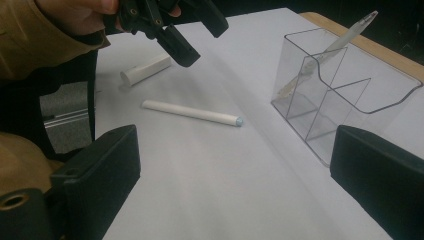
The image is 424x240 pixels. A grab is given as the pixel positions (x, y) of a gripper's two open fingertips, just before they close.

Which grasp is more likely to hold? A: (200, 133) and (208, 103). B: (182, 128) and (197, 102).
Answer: B

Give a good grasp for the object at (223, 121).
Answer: [[187, 122], [194, 107]]

